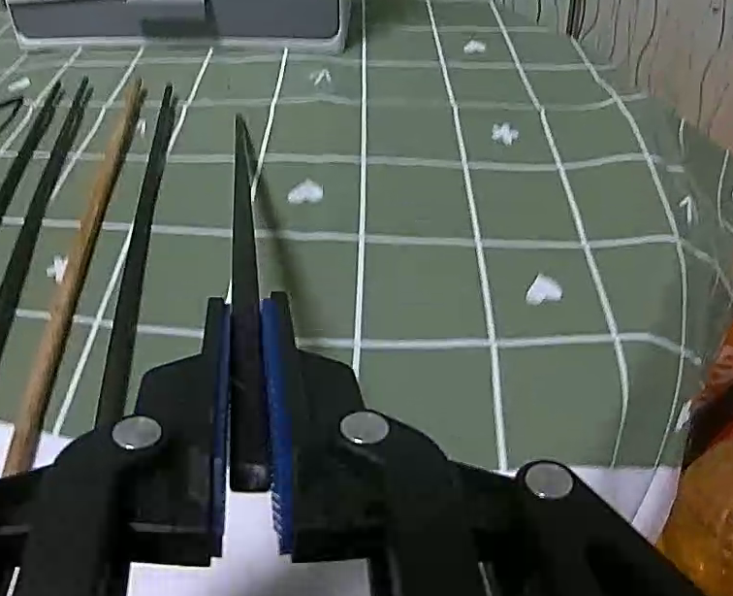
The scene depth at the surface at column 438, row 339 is 21.4 cm.
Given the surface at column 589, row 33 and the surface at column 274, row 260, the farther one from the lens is the surface at column 589, row 33.
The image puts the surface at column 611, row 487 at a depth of 19.3 cm.
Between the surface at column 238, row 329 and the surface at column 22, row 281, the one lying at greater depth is the surface at column 22, row 281.
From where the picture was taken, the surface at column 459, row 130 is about 29.4 cm away.
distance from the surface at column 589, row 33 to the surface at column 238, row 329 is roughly 63.7 cm
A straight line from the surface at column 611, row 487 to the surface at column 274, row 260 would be 15.6 cm long.
